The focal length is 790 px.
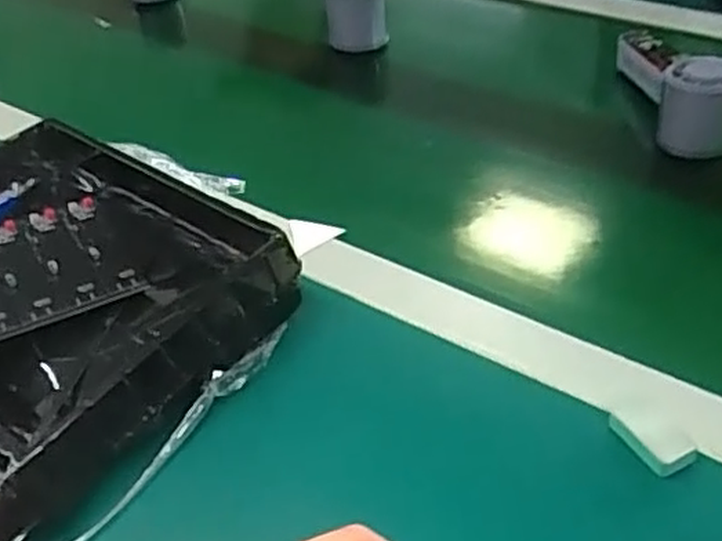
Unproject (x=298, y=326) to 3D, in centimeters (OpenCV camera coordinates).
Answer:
(-3.9, 3.5, 49.0)

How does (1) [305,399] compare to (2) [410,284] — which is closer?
(1) [305,399]

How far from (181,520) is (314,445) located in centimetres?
8.0

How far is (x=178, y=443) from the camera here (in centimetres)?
42.6

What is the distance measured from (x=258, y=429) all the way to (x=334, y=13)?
16.84 inches

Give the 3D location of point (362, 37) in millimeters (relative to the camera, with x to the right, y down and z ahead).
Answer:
(1, -217, 730)

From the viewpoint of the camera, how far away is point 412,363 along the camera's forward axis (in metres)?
0.46

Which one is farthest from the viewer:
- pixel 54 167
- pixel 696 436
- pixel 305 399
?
pixel 54 167

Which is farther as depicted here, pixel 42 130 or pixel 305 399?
pixel 42 130

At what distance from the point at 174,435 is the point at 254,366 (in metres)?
0.06

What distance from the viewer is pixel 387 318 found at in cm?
48.6

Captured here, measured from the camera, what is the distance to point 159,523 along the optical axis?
15.99 inches

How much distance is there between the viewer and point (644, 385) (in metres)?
0.43

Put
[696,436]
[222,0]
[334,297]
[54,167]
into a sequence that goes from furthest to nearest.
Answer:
[222,0] > [54,167] > [334,297] > [696,436]

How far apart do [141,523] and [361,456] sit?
11.9 cm

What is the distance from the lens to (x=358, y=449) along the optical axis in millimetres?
438

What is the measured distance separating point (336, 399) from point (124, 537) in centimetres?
13.3

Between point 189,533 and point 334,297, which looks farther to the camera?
point 334,297

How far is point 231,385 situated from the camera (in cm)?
44.8

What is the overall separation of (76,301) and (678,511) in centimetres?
34.0

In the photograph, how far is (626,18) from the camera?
0.80 m

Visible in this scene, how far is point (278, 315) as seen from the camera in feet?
1.53

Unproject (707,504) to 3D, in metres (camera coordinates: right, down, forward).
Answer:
(0.165, 0.111, 0.381)
